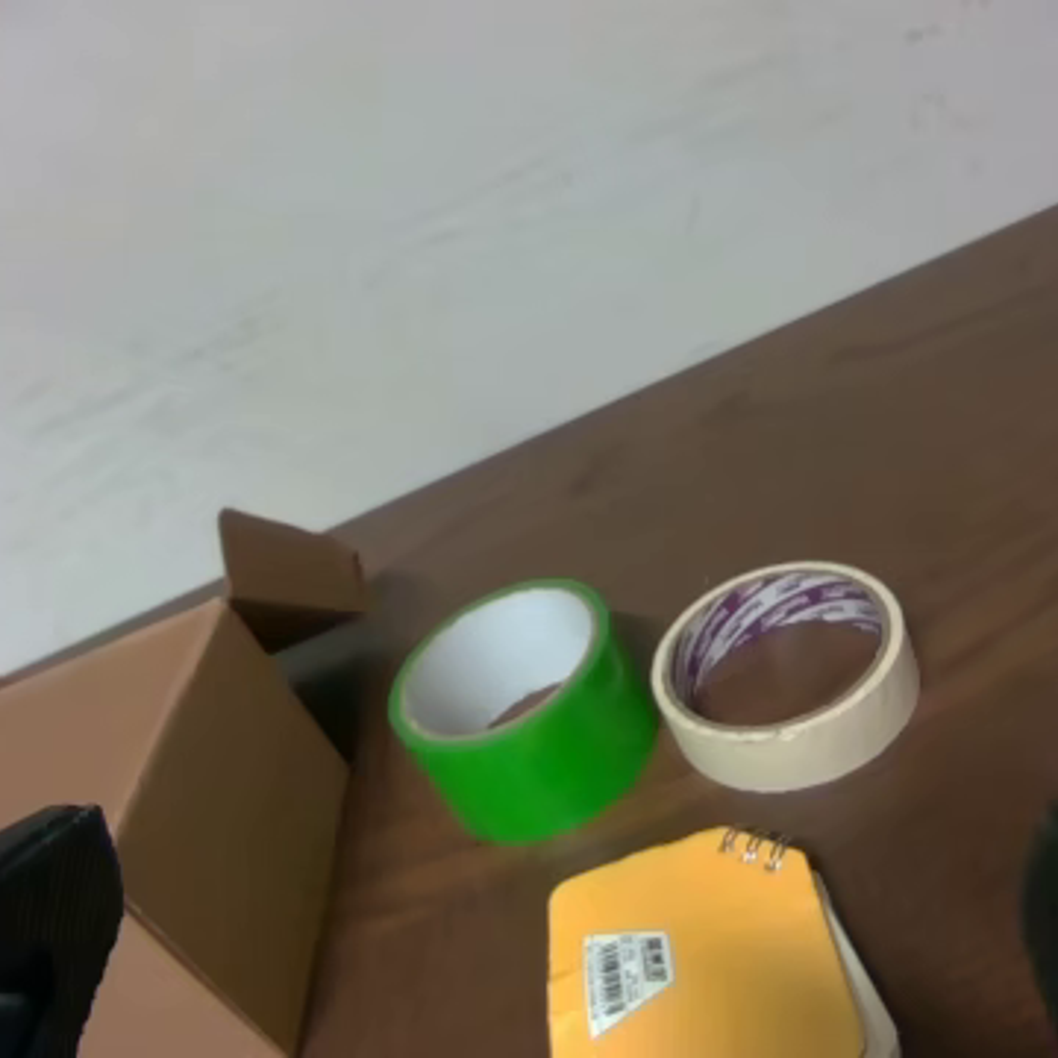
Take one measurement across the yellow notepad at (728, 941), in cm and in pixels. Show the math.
Physical span ≈ 8.6 cm
Endpoints: (548, 941), (847, 941)
Span in pixels = 847 − 548 = 299 px
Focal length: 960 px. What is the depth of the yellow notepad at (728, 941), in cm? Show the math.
Distance from the camera = focal length × physical span / span in pixels = 960 × 8.6 / 299 = 27.6 cm
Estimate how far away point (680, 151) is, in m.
0.553
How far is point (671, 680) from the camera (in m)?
0.345
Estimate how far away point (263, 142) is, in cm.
52.6
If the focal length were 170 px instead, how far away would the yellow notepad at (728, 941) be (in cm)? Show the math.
Distance from the camera = focal length × physical span / span in pixels = 170 × 8.6 / 299 = 4.9 cm
